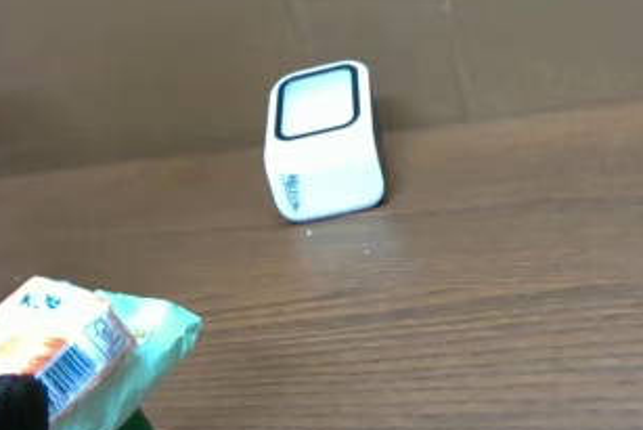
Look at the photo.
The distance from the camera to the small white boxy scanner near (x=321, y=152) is 531 mm.
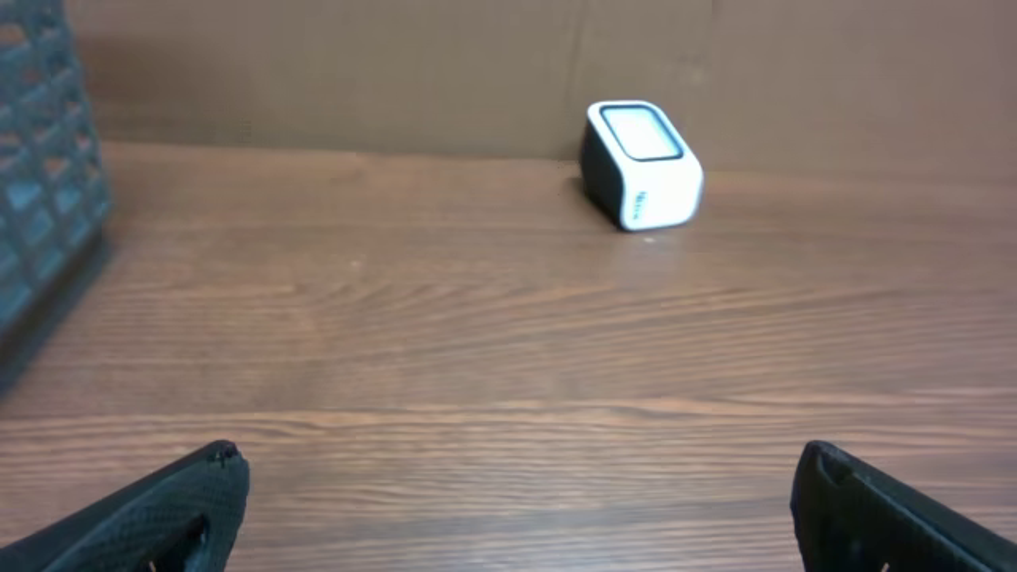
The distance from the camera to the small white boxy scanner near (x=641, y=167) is 479 mm.
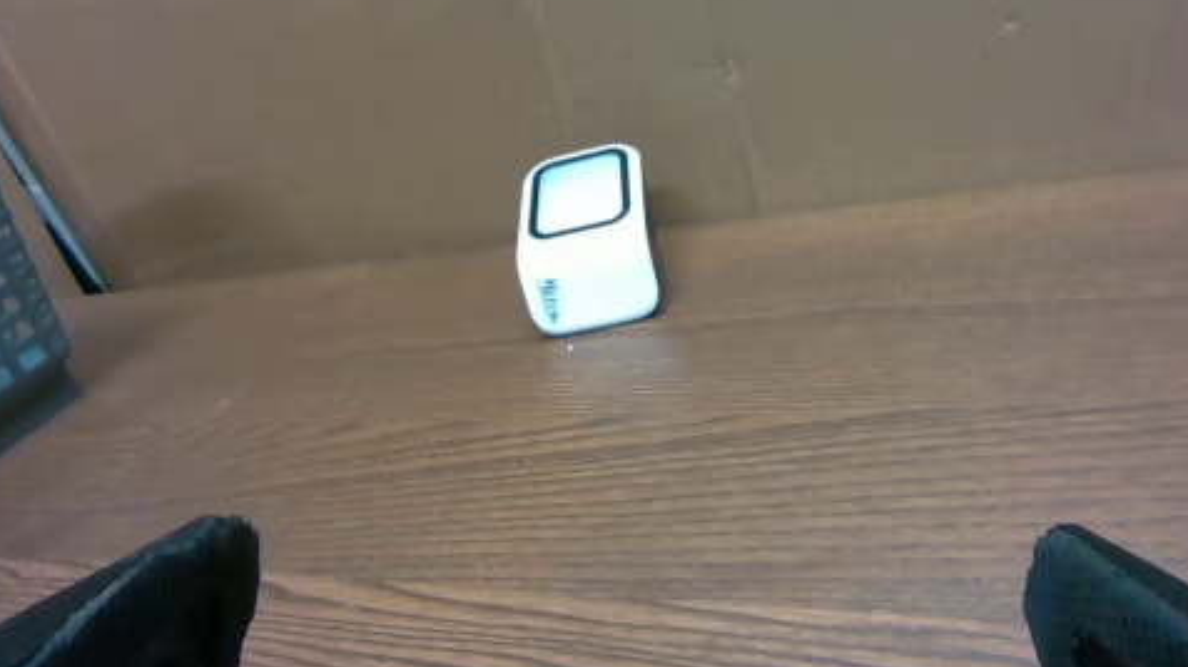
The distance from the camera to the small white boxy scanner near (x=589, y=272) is 532 mm.
